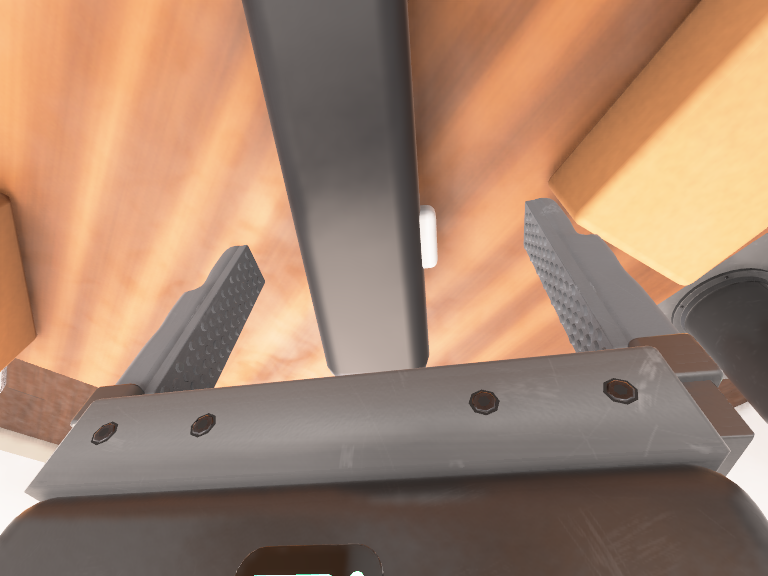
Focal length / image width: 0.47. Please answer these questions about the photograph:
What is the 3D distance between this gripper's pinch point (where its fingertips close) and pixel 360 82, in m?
0.06

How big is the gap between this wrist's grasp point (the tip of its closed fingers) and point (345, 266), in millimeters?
30

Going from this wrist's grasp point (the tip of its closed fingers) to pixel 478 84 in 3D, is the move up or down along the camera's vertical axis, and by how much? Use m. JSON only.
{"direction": "up", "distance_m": 0.083}

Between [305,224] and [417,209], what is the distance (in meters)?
0.05

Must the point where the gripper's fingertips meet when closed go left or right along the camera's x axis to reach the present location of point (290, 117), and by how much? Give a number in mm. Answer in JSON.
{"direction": "left", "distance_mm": 36}

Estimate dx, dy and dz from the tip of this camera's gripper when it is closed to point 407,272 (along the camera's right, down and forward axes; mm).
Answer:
(11, 10, 23)

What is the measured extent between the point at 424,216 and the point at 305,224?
0.05m

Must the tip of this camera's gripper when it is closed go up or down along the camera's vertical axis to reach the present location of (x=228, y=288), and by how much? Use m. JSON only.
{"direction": "down", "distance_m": 0.018}

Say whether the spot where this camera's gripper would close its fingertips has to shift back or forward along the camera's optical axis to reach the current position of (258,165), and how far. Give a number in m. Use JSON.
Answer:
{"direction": "forward", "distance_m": 0.061}

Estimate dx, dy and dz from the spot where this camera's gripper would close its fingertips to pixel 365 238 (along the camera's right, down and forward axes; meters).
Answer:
(-0.008, -0.004, 0.015)

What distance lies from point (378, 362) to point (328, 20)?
0.15 meters

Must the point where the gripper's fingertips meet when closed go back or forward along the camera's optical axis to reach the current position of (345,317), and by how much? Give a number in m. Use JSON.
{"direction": "forward", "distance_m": 0.037}

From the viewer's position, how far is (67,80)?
192 mm

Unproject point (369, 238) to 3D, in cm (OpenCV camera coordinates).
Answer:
(-0.7, -2.2, 16.8)

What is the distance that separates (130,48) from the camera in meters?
0.18

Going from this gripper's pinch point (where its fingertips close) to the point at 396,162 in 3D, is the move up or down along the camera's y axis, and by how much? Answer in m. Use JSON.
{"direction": "up", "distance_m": 0.033}

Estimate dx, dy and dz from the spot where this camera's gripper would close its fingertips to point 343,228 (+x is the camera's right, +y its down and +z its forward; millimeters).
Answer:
(-18, -9, 13)

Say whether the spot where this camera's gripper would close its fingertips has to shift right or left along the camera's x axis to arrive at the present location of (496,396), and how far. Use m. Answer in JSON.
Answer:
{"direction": "right", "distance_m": 0.019}

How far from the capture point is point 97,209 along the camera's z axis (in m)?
0.24

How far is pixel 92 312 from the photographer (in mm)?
292
